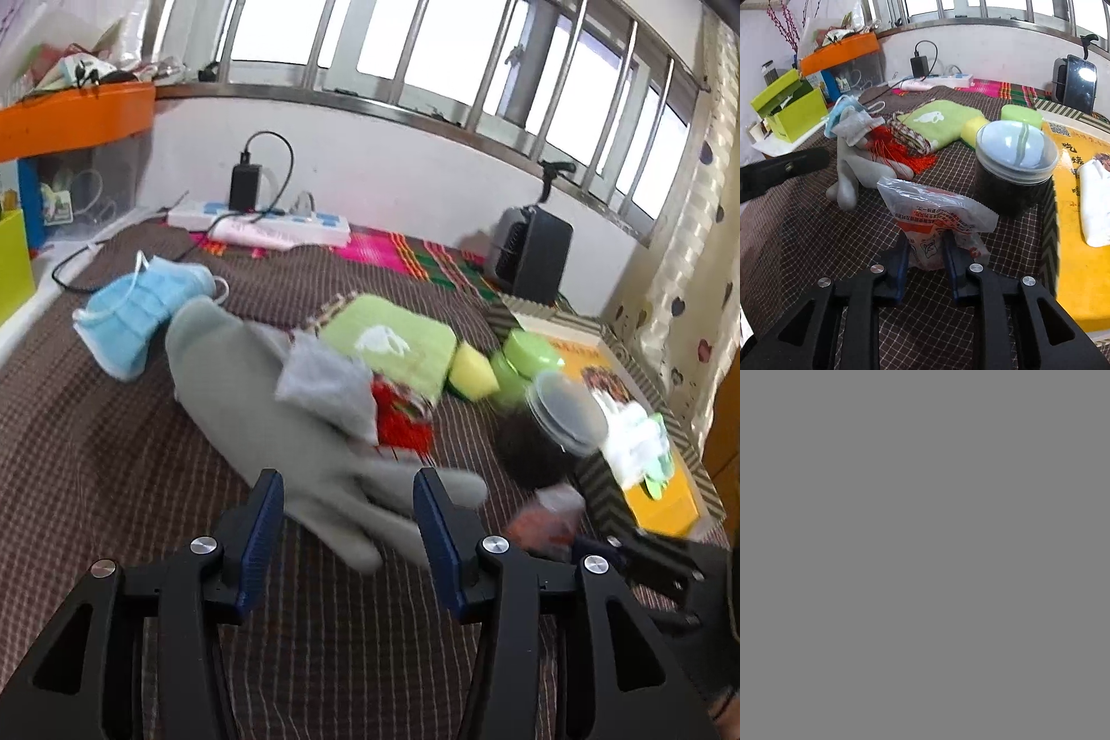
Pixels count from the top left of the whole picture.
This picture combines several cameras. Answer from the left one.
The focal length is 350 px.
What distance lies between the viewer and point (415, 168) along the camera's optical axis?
51.9 cm

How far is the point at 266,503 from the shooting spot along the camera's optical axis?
93 millimetres

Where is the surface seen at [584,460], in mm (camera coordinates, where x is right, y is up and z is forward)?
(172, -69, 235)

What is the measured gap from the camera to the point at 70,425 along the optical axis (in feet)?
0.507

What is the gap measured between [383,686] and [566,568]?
0.357 feet

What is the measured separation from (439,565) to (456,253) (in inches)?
23.52

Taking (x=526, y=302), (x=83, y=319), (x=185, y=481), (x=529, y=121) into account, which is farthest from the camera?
(x=529, y=121)

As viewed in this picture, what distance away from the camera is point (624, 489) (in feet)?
0.789

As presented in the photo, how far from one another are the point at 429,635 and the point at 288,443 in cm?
12.0

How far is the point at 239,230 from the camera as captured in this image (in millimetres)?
386

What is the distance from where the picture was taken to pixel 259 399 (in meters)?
0.162

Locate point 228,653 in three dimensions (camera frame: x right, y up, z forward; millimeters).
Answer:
(-58, -121, 104)

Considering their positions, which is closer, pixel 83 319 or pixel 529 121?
pixel 83 319

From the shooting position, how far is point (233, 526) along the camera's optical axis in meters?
0.080

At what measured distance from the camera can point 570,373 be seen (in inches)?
14.02

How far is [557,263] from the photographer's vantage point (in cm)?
46.1

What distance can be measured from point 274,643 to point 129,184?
625 millimetres

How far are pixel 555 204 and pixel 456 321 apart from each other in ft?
1.456

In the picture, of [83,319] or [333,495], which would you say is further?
[83,319]

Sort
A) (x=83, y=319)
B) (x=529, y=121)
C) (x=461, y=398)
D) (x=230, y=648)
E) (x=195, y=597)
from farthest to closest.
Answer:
(x=529, y=121), (x=461, y=398), (x=83, y=319), (x=230, y=648), (x=195, y=597)

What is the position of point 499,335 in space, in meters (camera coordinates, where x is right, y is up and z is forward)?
(0.142, 0.038, 0.365)

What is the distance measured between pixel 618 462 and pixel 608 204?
2.380 feet

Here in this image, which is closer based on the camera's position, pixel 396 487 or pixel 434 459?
pixel 396 487
